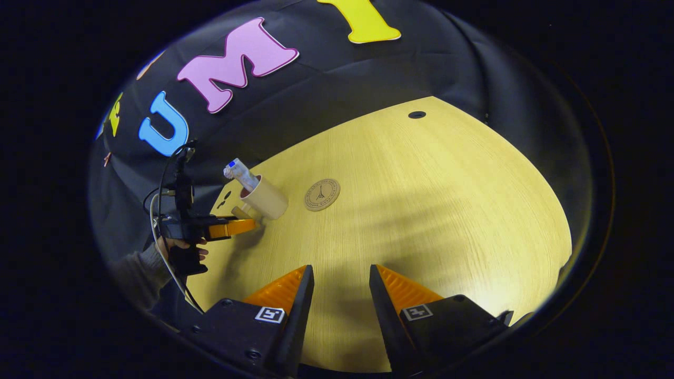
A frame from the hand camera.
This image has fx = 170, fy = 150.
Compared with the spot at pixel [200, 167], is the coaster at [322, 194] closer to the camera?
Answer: yes
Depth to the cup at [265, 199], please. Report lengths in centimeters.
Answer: 33.9 cm
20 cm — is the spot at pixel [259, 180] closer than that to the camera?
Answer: no
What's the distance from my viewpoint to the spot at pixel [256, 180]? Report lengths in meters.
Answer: 0.354 m
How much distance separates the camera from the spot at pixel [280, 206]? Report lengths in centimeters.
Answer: 37.0 cm
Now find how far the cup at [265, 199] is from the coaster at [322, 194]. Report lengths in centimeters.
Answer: 12.4 cm
